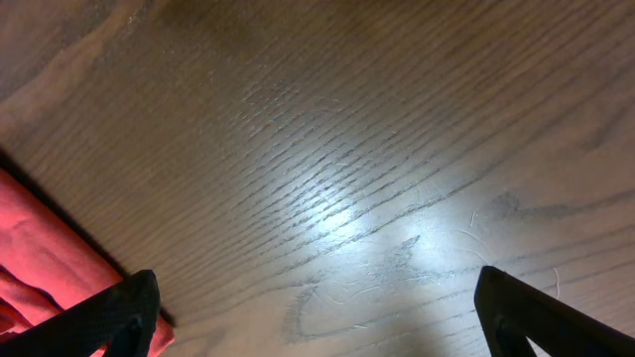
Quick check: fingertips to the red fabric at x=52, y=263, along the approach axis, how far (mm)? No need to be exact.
99 mm

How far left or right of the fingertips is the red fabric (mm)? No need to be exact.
179 mm left

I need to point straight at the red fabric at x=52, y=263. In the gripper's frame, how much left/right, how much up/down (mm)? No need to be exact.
179 mm left and 72 mm down

